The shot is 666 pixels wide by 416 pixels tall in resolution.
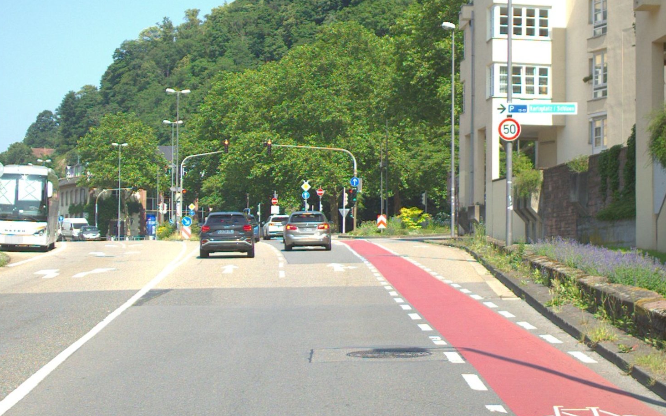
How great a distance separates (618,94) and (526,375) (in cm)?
5443

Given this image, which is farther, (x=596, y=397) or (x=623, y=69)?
(x=623, y=69)

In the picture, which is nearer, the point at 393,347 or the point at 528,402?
the point at 528,402

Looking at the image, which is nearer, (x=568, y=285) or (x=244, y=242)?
(x=568, y=285)

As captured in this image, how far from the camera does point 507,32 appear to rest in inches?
2846

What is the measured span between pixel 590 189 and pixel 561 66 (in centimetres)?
1871

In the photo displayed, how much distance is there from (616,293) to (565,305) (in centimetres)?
213

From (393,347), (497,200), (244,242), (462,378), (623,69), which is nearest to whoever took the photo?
(462,378)

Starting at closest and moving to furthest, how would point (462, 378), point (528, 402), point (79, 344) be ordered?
point (528, 402), point (462, 378), point (79, 344)

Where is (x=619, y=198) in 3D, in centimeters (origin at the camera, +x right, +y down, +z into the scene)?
(951, -30, 5208)

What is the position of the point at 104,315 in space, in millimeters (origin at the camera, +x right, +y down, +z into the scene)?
(-3280, 1531, 22331)

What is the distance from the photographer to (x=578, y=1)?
72.5 m

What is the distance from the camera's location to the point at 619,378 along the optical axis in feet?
44.9

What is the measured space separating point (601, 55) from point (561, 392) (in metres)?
59.3

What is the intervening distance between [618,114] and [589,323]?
50.6m

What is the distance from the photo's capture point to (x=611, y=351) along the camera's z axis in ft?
51.0

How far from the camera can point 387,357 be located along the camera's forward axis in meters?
15.2

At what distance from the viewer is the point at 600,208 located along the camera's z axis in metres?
54.3

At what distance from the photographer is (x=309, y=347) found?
54.3ft

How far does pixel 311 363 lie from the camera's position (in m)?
14.9

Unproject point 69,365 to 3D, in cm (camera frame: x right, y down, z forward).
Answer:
(-256, 152, 1512)

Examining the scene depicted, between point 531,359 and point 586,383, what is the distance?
189cm

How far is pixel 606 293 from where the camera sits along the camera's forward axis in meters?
19.5
